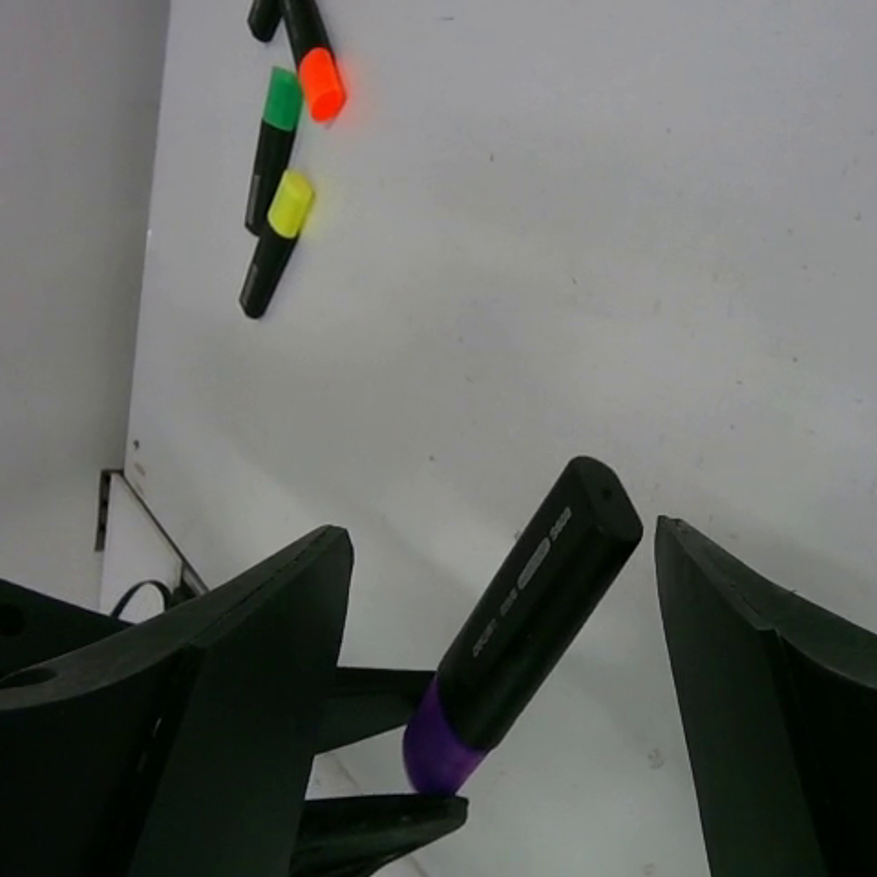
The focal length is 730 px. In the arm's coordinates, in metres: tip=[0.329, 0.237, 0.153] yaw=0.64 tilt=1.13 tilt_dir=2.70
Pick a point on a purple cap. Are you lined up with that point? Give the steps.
Purple cap: pixel (441, 762)
Where the gripper would land, going straight down: (520, 535)
Gap right in the picture ~ -0.033 m
Gap up in the picture ~ -0.058 m
Picture right, in the arm's axes = (cos(yaw), sin(yaw)) = (cos(0.64), sin(0.64)) = (0.802, 0.597)
Picture up, in the arm's axes = (-sin(yaw), cos(yaw)) = (-0.597, 0.802)
Move = gap right * picture right + gap up * picture up = -0.033 * (0.802, 0.597) + (-0.058) * (-0.597, 0.802) = (0.008, -0.066) m
New position = tip + move = (0.329, 0.237) + (0.008, -0.066) = (0.337, 0.171) m
Distance to move = sqrt(0.008**2 + (-0.066)**2) = 0.066 m
Lined up (within 0.02 m)? 0.066 >= 0.02, so no
